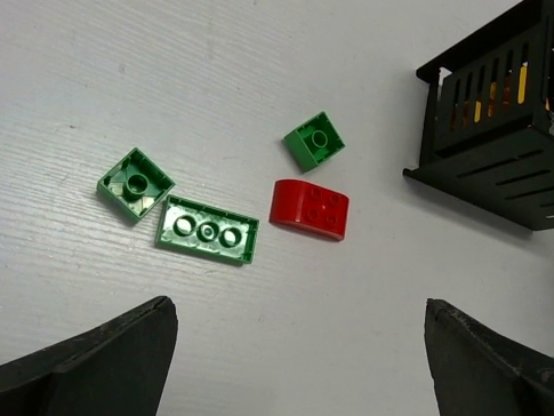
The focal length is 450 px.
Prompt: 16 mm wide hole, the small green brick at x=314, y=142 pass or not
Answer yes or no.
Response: No

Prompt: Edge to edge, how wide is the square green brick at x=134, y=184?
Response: 32 mm

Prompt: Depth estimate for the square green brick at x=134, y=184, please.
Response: 278 mm

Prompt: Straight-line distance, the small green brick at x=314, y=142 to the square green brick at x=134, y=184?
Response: 139 mm

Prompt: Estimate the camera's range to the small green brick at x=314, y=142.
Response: 347 mm

